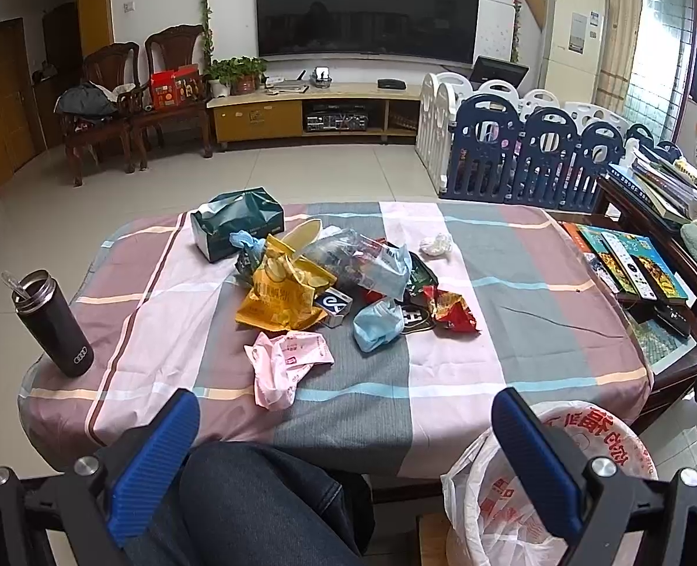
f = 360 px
Prompt: Is it the surface at column 128, row 303 or the surface at column 244, row 24 that's closer to the camera? Answer in a sentence.
Response: Between the surface at column 128, row 303 and the surface at column 244, row 24, the one that comes first in depth is the surface at column 128, row 303.

Prompt: For this image, determine the depth of the surface at column 327, row 196. Answer in a sentence.
Response: The z-distance from the camera to the surface at column 327, row 196 is 6.1 feet.

Prompt: Tell me: the surface at column 403, row 283 or the surface at column 248, row 150, which is nearer the camera? Answer in a sentence.
Response: Out of the surface at column 403, row 283 and the surface at column 248, row 150, closest to the camera is the surface at column 403, row 283.

Prompt: How far off is the surface at column 403, row 283 from the surface at column 491, row 153? Answer in a sentence.
Response: The distance separating the surface at column 491, row 153 and the surface at column 403, row 283 is roughly 4.9 feet.

